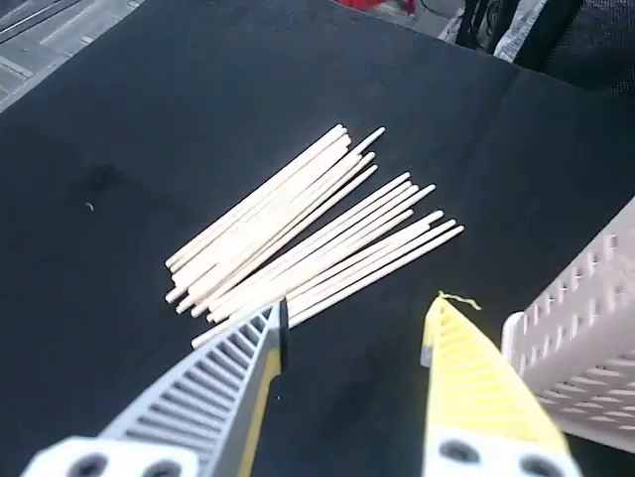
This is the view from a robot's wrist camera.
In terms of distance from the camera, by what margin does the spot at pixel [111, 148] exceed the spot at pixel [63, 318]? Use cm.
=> 7.1
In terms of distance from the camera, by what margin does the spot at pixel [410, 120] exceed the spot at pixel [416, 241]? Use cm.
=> 6.2
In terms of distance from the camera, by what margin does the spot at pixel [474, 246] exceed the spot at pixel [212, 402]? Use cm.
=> 24.6
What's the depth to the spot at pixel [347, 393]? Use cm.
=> 28.8
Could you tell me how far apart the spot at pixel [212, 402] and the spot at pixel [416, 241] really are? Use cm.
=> 26.5
